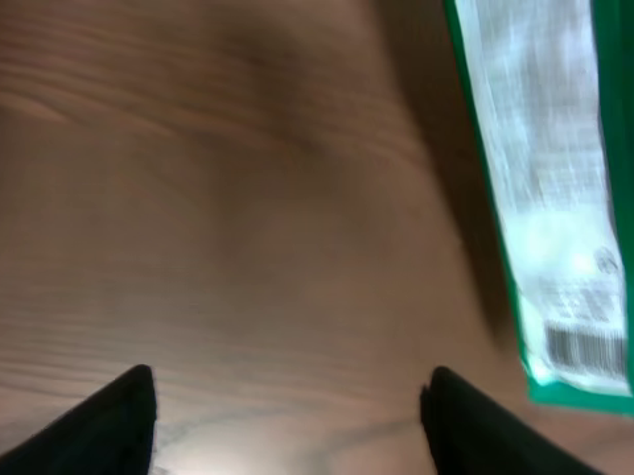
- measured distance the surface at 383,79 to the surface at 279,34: 3 inches
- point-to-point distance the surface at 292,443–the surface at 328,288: 4 inches
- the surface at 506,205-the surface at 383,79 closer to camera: the surface at 506,205
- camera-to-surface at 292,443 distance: 11 inches
